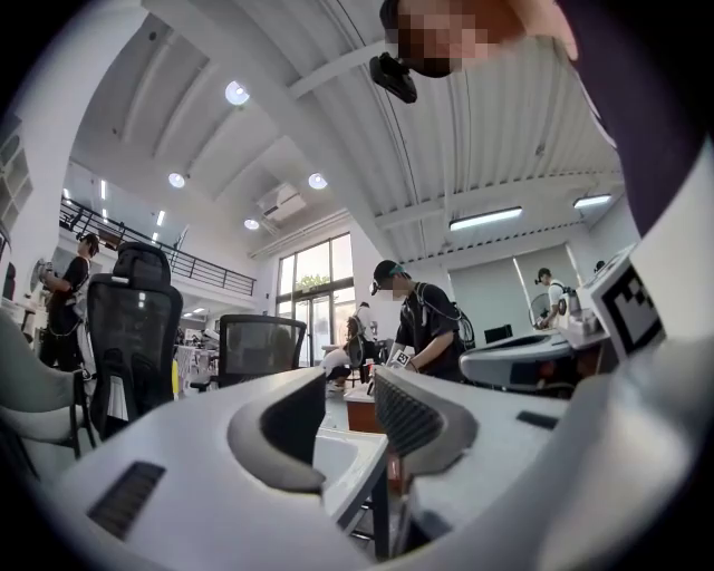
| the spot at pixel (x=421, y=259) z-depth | 12.7 feet |
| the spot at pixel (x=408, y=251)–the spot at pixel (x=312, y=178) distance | 9.7 feet |
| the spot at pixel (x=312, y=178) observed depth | 12.3 feet |
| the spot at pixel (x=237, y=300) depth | 16.4 feet |
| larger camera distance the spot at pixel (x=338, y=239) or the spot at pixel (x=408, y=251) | the spot at pixel (x=338, y=239) |
